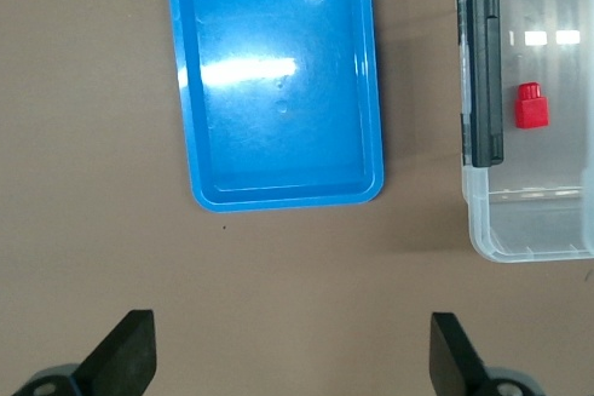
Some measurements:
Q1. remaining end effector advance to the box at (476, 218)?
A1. about 0.320 metres

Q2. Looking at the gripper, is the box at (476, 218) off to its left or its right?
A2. right

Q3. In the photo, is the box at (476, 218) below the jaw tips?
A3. no

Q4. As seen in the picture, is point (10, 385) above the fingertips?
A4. no

